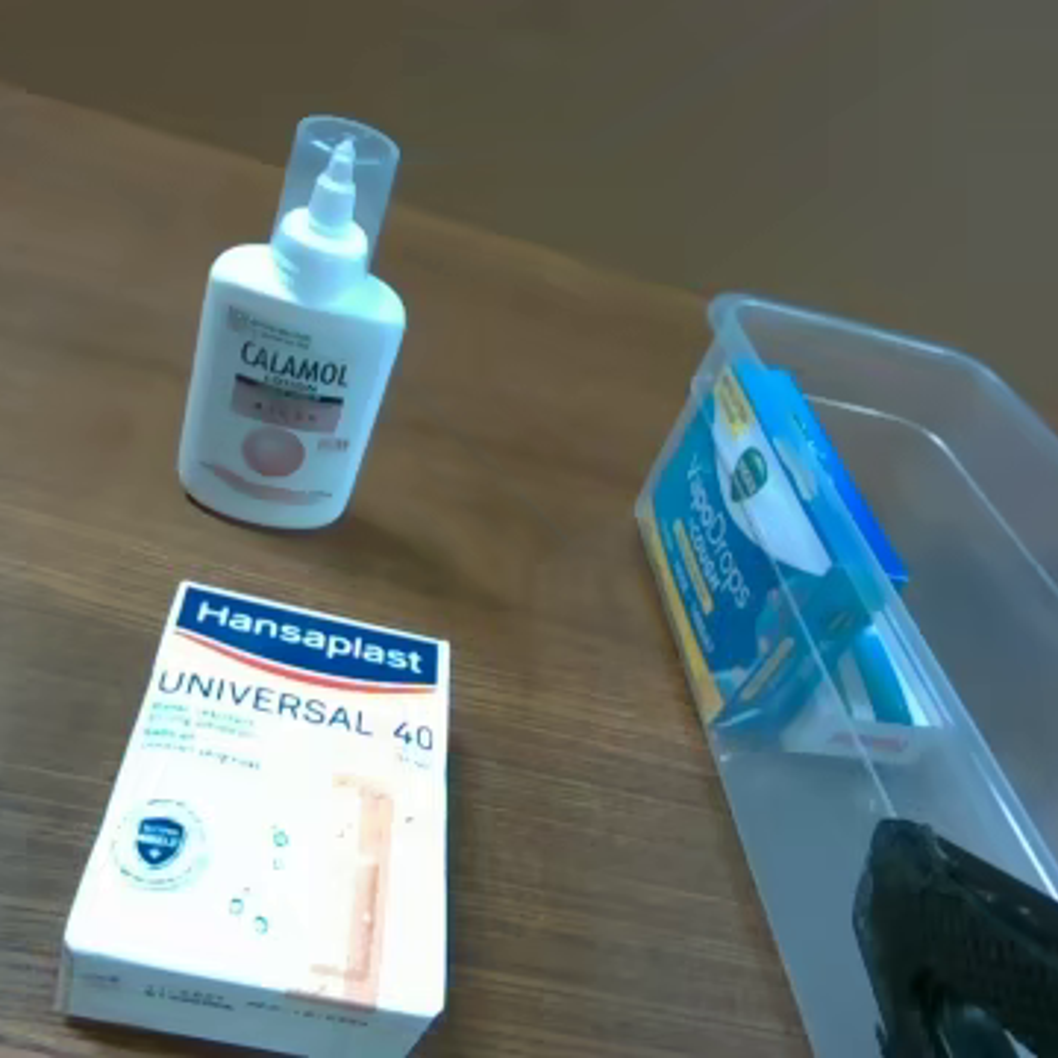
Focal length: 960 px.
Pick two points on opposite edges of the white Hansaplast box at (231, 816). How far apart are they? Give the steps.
Physical size ≈ 7.9 cm
Edges: (113, 796), (446, 854)
Apparent size = √((446 − 113)² + (854 − 796)²) = 338 px
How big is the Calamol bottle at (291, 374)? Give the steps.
Physical size ≈ 13.8 cm
Edges: (262, 525), (343, 118)
Apparent size = √((343 − 262)² + (525 − 118)²) = 415 px
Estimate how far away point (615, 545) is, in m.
0.402
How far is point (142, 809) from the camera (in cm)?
21.6
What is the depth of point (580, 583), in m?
0.375
